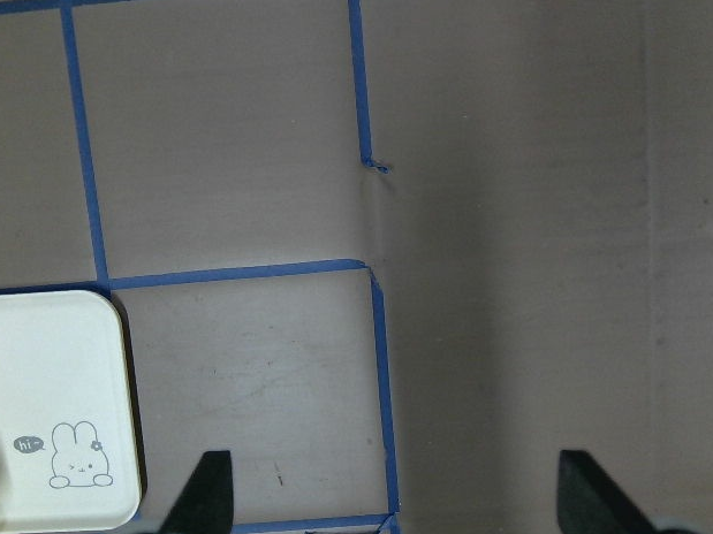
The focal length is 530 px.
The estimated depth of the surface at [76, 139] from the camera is 0.459 m.
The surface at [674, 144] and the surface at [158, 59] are 0.442 m apart.
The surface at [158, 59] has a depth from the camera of 0.450 m.
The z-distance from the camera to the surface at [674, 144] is 0.452 m.
